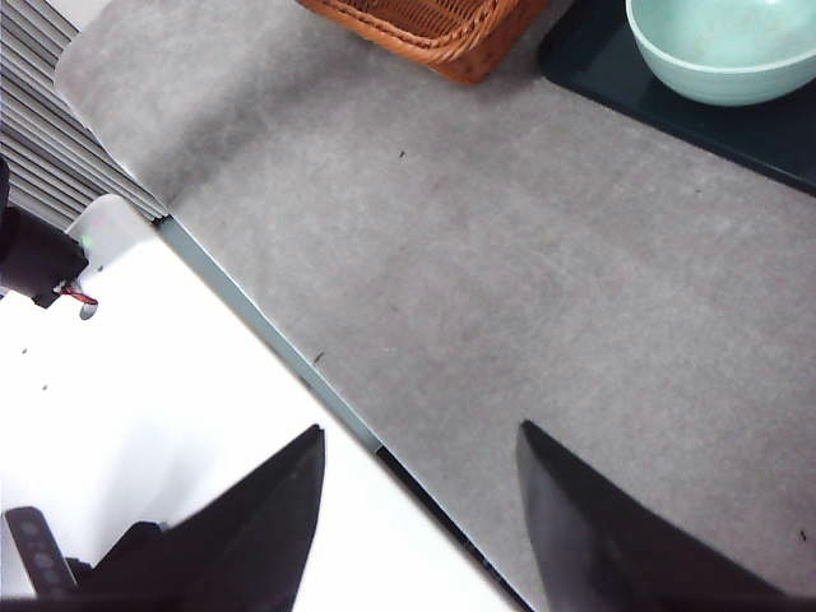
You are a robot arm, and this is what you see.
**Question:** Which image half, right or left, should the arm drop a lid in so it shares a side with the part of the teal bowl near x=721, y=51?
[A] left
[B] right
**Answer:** B

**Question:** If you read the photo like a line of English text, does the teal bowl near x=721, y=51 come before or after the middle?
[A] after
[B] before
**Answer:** A

